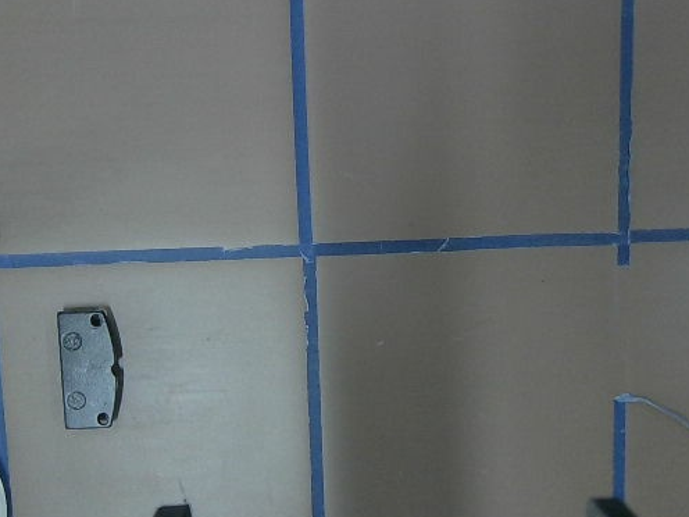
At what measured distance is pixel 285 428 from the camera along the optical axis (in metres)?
0.494

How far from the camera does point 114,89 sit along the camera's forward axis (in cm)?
47.1

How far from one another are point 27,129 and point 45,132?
0.043 feet

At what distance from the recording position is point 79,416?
18.78 inches

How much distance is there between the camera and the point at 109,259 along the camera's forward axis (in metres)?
0.478

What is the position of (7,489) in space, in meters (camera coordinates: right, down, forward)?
(-0.260, 0.178, 0.485)

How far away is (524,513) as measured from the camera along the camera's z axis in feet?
1.669

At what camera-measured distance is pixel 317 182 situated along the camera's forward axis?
0.483 metres

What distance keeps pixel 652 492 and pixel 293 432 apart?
0.292 m

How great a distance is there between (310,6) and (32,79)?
208mm

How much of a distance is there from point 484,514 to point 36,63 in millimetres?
481

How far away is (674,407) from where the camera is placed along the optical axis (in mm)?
510

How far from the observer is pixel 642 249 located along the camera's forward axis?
0.500 meters

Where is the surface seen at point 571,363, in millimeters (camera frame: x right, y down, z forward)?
(177, 82, 503)

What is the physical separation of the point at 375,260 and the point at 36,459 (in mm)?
301

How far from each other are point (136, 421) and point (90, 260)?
12.8 centimetres

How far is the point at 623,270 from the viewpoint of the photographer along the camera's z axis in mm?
501

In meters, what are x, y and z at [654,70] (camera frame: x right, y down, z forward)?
(0.233, -0.141, 0.492)
